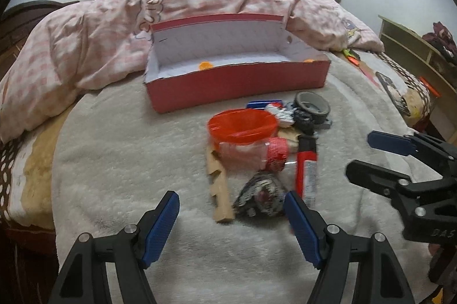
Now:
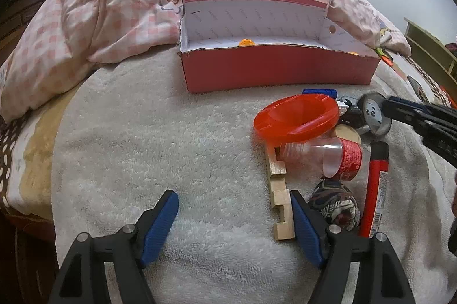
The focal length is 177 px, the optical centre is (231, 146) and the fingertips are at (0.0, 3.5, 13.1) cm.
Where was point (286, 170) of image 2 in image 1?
[224, 167]
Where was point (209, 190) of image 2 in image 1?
[168, 185]
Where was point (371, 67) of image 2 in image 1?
[322, 71]
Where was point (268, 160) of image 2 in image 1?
[209, 160]
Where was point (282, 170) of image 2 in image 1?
[219, 167]
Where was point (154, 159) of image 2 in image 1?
[129, 165]
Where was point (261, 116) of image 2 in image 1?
[208, 127]
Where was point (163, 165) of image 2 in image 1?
[136, 169]
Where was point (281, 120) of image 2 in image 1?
[223, 130]
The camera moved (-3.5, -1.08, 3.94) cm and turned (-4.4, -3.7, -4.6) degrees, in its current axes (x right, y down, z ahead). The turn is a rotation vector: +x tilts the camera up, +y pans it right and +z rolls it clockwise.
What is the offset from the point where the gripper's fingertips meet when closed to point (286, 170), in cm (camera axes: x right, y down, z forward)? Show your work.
Match in image 1: (224, 167)
Lens distortion: small
With the camera's turn undone = (224, 167) rotated by (4.4, 3.7, 4.6) degrees = (234, 153)
Parallax in x = 234 − 286 = -52 px
Pixels from centre = 234 − 231 = 3 px
Depth = (focal length × move right − pixels from centre × move ahead) / parallax = (177 × (-3.5) − 3 × 3.94) / (-52) = (-619.5 − 11.82) / (-52) = -631.32 / (-52) = 12.1 cm
Right of the camera ≈ 4.0 cm
Down from the camera ≈ 1.8 cm
From the fingertips = (right, down, depth) − fingertips = (4.0, 1.8, 12.1) − (0.0, 3.5, 13.1) = (4.0, -1.7, -1.0) cm
Between the fingers? no
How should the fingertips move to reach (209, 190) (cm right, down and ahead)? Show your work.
Match in image 1: (168, 185)
Lens distortion: too large to triangulate
Estimated depth ≈ 11.8 cm
Right of the camera ≈ -1.4 cm
Down from the camera ≈ 3.1 cm
From the fingertips = (right, down, depth) − fingertips = (-1.4, 3.1, 11.8) − (0.0, 3.5, 13.1) = (-1.4, -0.4, -1.3) cm
Between the fingers? yes
